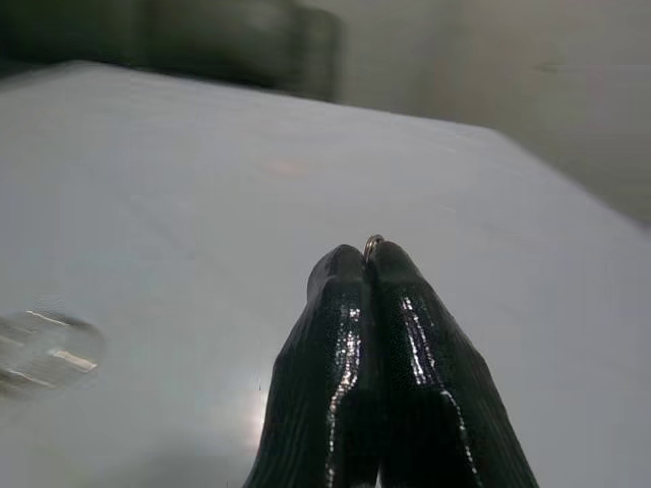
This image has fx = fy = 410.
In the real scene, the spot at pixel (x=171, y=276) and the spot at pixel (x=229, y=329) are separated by 60 mm, point to point.
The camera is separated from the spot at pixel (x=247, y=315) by 224 mm.
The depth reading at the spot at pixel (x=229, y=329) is 211 mm.
